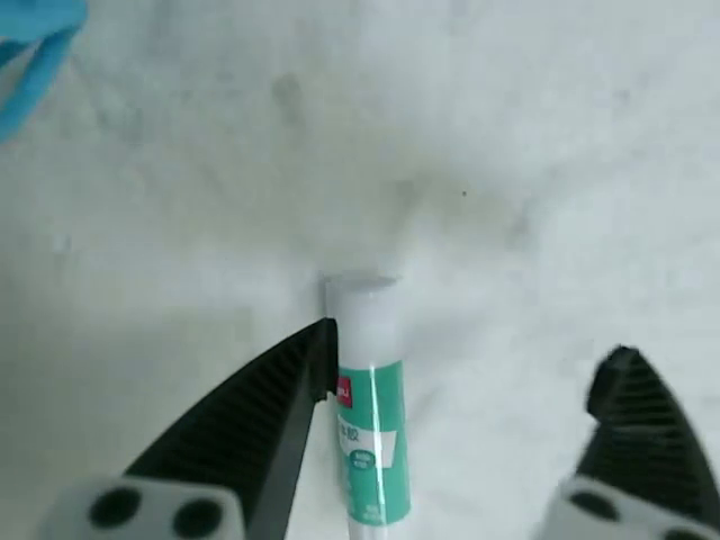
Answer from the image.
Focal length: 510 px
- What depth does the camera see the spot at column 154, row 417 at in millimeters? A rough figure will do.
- 159 millimetres.
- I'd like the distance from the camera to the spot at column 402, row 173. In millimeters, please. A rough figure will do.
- 149 millimetres.
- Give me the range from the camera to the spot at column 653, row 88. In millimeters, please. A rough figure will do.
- 149 millimetres.
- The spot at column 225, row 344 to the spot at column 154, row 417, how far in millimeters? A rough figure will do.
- 33 millimetres.
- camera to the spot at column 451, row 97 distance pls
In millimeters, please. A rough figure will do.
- 146 millimetres.
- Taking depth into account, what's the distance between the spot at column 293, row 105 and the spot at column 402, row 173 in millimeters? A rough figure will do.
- 37 millimetres.
